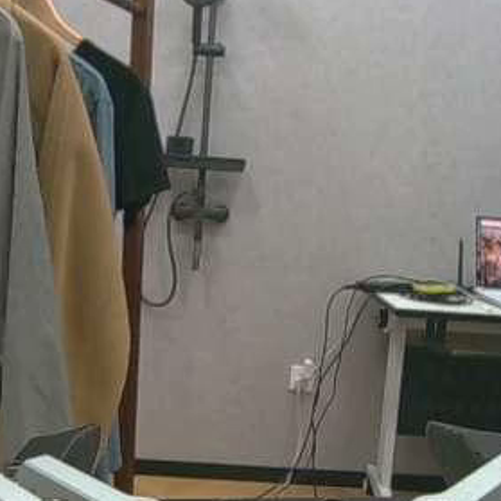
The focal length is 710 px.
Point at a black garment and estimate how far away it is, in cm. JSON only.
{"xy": [140, 171], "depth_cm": 111.5}
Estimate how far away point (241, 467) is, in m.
2.529
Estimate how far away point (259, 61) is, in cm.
236.7
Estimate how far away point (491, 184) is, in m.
2.428
